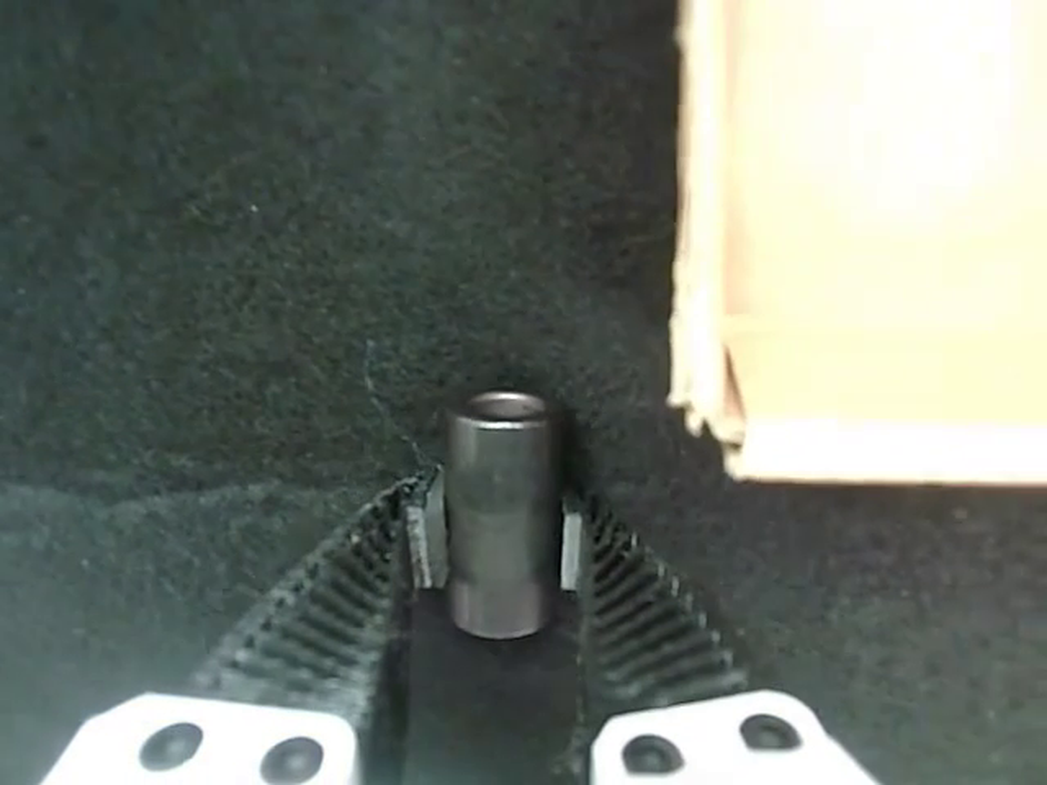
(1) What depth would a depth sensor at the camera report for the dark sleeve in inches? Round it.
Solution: 5in.
